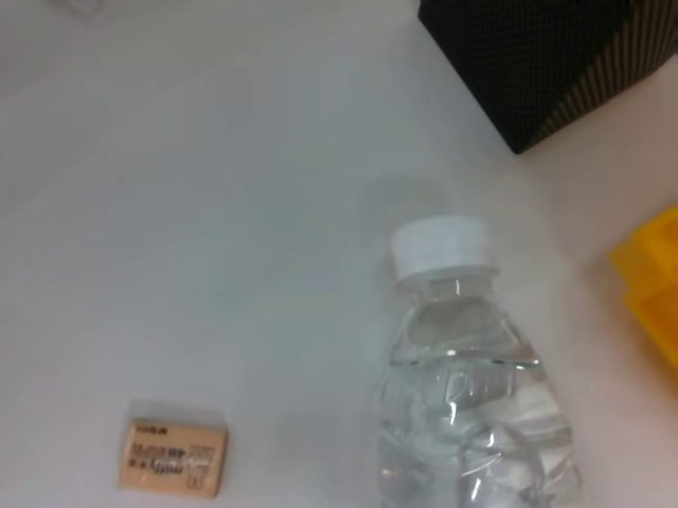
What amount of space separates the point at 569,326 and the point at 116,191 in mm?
172

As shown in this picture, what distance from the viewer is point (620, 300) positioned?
0.770 ft

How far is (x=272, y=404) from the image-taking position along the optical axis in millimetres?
223

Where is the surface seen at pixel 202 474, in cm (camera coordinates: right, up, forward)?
(-4.6, -7.1, 20.8)

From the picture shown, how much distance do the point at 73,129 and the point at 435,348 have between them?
156mm

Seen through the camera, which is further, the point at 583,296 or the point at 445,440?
the point at 583,296

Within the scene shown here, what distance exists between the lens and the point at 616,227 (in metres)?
0.24

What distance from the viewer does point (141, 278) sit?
0.759ft

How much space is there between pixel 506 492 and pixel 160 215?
0.493ft

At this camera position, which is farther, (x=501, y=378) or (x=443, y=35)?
(x=443, y=35)

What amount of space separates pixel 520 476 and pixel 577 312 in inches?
2.73

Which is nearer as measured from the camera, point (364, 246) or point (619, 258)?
point (619, 258)

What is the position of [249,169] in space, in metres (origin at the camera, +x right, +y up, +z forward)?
(-0.036, 0.032, 0.241)

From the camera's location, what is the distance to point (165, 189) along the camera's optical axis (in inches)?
9.39

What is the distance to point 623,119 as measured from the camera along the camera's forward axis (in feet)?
0.82

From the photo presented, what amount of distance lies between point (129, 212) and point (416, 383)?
12.1cm

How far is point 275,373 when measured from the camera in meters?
0.23

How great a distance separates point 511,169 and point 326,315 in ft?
0.29

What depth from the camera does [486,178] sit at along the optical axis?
0.24 meters

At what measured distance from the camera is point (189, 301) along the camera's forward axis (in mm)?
230

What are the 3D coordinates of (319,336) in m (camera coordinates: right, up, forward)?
(-0.009, -0.029, 0.229)
